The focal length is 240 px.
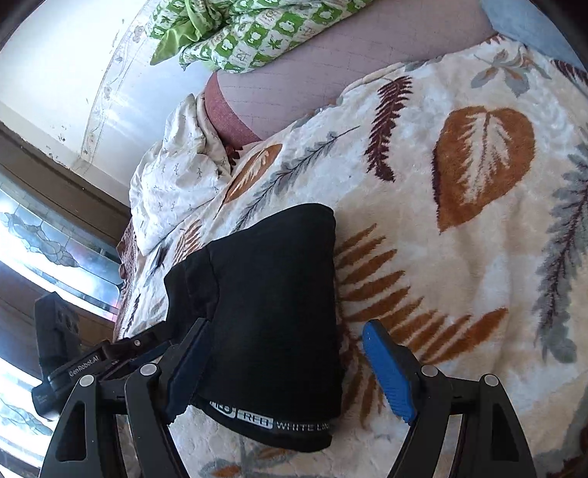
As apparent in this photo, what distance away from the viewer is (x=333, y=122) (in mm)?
335

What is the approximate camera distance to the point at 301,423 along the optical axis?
0.101 m

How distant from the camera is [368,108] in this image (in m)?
0.290

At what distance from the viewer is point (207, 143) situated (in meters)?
0.497

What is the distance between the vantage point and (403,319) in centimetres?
13.2

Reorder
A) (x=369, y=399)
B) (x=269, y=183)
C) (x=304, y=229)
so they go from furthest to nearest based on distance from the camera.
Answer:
(x=269, y=183)
(x=304, y=229)
(x=369, y=399)

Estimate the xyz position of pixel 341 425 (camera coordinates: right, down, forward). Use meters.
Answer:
(0.032, 0.121, 0.117)

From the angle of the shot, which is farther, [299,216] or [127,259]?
[127,259]

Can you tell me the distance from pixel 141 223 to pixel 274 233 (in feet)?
1.920

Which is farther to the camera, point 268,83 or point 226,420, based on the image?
point 268,83

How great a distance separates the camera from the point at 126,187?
105.6 cm

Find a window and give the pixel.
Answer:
(33, 243)

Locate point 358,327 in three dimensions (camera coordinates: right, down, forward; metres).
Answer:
(0.047, 0.063, 0.157)

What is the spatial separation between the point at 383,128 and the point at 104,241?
1.266 metres

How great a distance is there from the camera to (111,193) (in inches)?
38.57

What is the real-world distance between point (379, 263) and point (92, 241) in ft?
4.174

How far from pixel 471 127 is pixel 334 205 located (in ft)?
0.560

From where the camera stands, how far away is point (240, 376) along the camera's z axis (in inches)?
4.90
